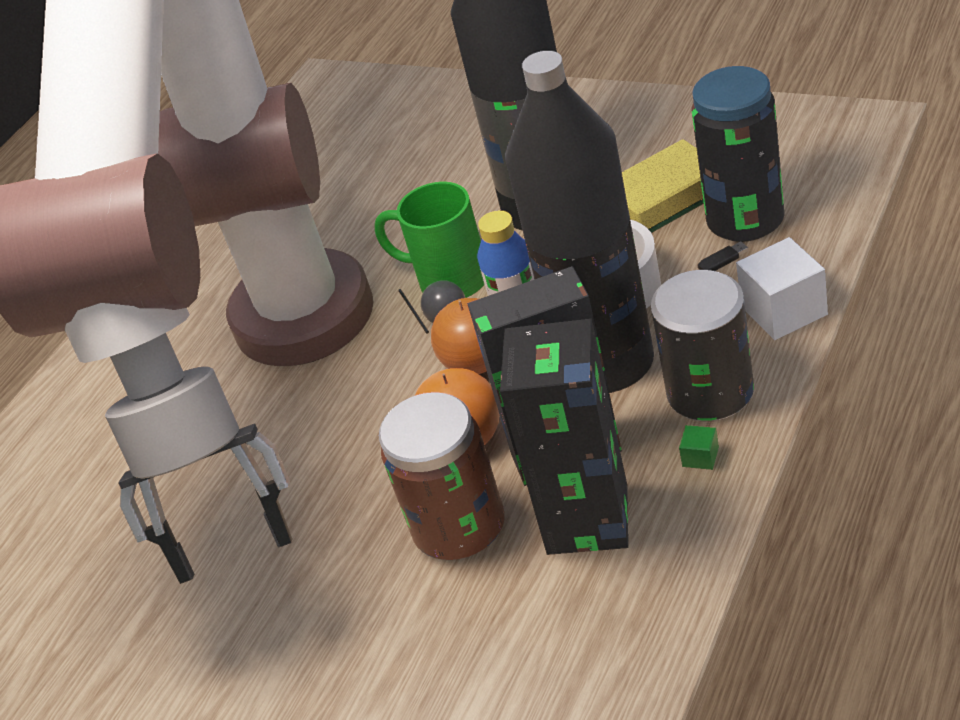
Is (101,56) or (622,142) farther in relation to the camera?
(622,142)

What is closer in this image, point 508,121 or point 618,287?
point 618,287

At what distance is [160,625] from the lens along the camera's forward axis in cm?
116.7

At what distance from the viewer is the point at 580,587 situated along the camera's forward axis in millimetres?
1105

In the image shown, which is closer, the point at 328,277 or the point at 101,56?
the point at 101,56

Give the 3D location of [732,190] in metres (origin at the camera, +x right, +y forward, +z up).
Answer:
(0.230, 1.309, 0.154)

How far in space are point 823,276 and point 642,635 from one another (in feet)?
1.201

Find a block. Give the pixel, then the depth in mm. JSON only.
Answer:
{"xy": [699, 447], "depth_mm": 1148}

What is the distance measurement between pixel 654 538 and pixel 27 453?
0.610m

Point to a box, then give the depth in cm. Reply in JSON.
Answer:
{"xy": [565, 435], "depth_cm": 103.7}

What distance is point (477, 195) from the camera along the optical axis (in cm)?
149.7

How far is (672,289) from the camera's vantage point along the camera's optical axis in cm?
116.3

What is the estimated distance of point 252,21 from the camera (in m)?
3.208

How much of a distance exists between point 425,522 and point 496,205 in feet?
1.522

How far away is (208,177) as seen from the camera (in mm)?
1233

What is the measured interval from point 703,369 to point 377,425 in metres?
0.304

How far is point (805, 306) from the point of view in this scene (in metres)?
1.243

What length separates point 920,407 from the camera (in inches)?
78.32

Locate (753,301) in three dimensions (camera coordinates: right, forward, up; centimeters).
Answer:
(23.9, 125.8, 5.1)
